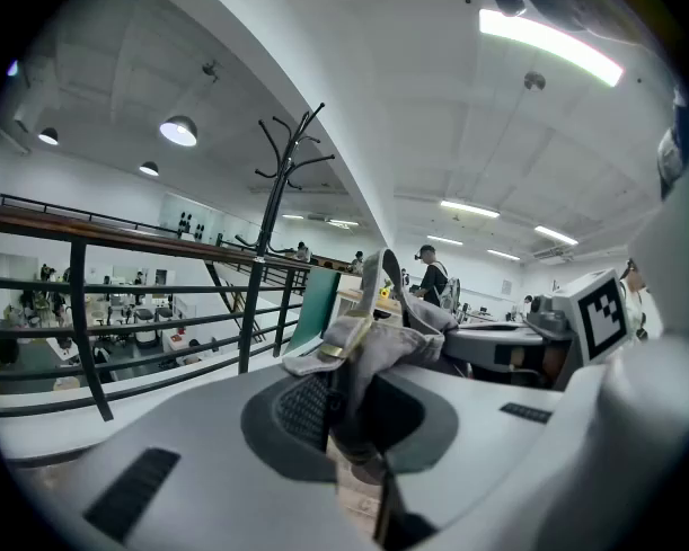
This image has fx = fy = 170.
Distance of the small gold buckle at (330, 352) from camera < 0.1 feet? no
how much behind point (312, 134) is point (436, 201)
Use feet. about 8.6 feet
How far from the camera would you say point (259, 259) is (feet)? about 2.2 feet
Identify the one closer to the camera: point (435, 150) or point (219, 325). point (435, 150)
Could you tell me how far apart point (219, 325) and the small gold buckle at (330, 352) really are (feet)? about 14.5 feet
